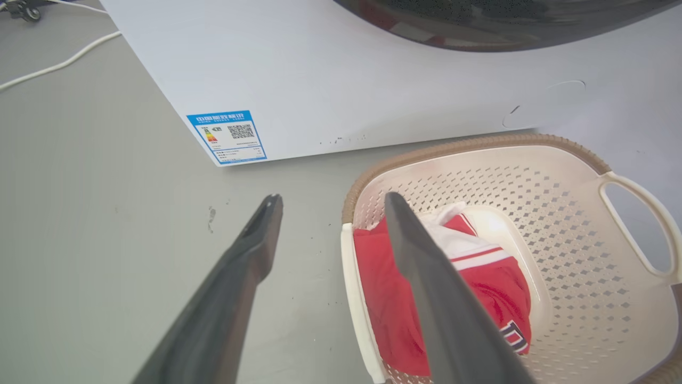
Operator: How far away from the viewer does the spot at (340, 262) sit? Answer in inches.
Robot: 14.6
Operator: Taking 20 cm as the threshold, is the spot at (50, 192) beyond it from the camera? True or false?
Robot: True
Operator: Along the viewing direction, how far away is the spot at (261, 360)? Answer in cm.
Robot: 31.6
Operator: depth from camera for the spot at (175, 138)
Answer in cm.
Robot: 46.6
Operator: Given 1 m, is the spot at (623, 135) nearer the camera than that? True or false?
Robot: True
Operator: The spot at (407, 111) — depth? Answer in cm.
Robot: 35.9
